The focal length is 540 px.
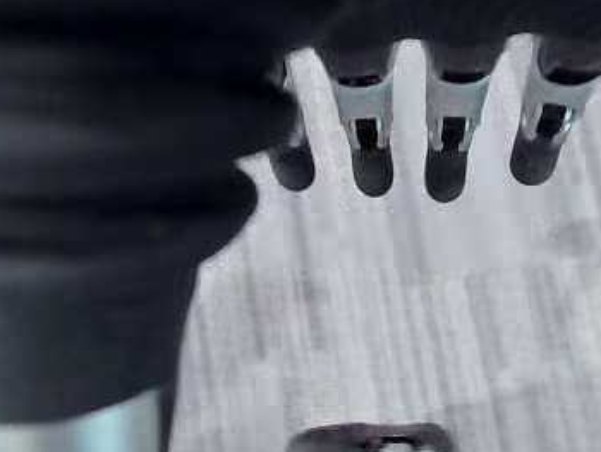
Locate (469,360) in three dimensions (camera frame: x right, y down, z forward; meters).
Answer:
(0.208, 0.166, 0.639)

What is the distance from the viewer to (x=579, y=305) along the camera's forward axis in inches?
24.71

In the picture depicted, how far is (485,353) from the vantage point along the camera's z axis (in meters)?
0.638

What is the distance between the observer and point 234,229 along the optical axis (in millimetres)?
72

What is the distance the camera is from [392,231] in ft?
2.222

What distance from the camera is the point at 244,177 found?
0.072 m

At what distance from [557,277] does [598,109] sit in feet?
0.767

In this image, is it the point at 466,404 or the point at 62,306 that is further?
the point at 466,404

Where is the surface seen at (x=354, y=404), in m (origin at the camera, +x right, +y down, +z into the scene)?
(0.066, 0.220, 0.649)

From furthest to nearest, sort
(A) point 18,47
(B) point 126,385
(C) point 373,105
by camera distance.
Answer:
(C) point 373,105 > (B) point 126,385 > (A) point 18,47

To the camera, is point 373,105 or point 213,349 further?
point 213,349

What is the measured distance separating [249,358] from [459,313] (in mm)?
274

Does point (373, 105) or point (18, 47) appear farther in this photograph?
point (373, 105)

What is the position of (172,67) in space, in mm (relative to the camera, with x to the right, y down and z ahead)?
(-13, -16, 57)

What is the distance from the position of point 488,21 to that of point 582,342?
650 mm

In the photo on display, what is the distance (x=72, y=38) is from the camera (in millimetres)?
53

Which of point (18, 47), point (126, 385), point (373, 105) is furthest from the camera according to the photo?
point (373, 105)

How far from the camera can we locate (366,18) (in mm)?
73

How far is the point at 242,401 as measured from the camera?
0.691 metres

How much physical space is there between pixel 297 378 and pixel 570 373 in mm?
335

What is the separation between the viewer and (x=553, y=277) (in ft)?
2.109

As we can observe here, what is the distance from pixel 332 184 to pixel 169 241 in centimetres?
64.8
